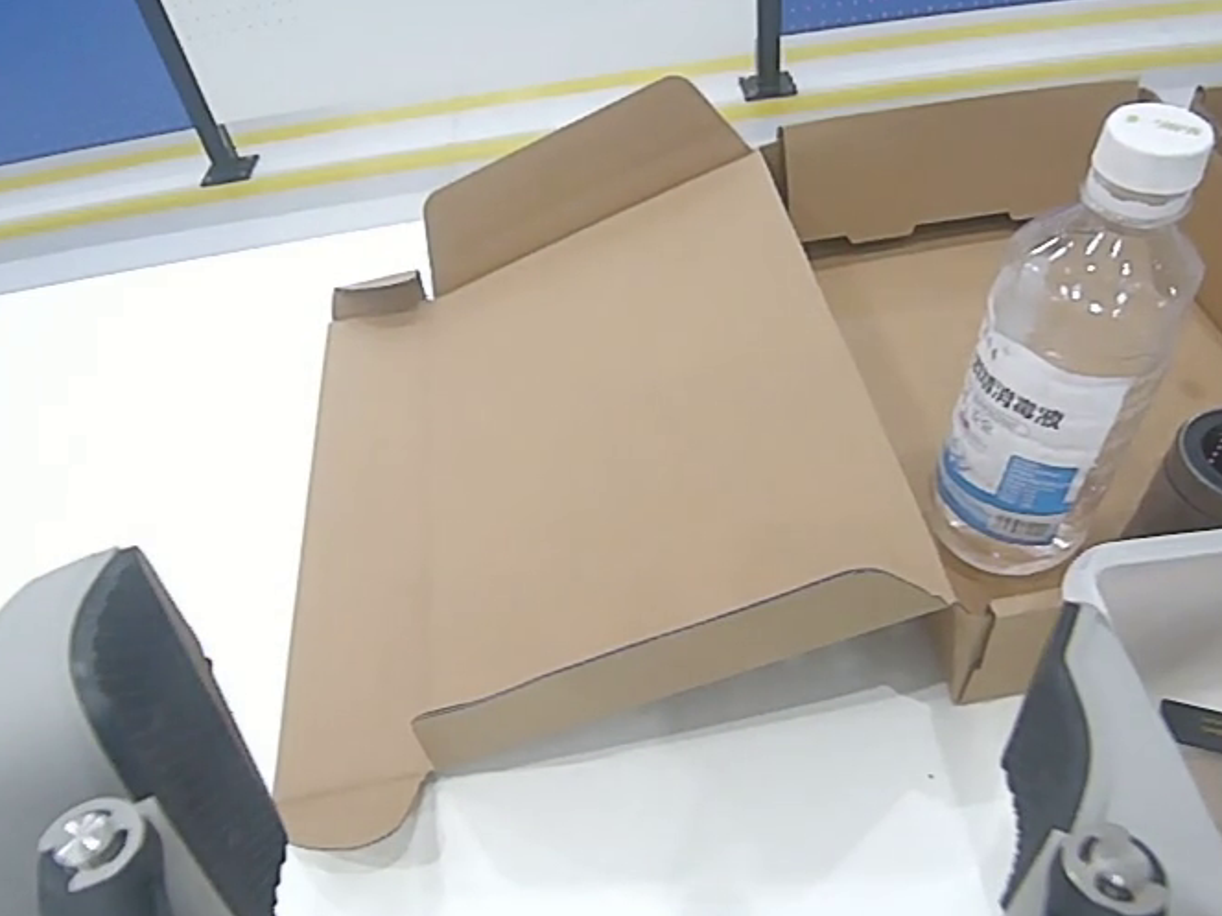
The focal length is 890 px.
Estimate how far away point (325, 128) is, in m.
2.354
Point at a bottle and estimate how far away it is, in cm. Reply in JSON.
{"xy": [1060, 364], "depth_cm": 28.9}
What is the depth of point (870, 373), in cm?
45.6
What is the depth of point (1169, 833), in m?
0.090
